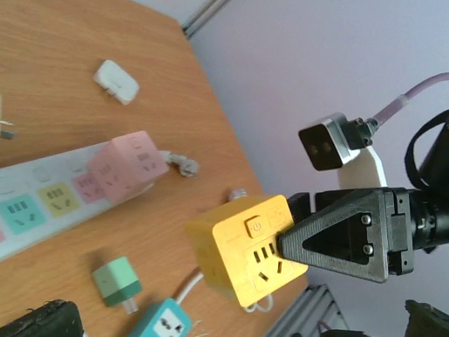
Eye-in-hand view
If the long white power strip slid steadily rightward across the picture while the pink cube at (128, 164) stayed put, would their side-to-side gap shrink at first?
yes
After a 180-degree roll of the camera about its lens axis, is the pink cube at (128, 164) pictured to the left or right of the long white power strip?
left
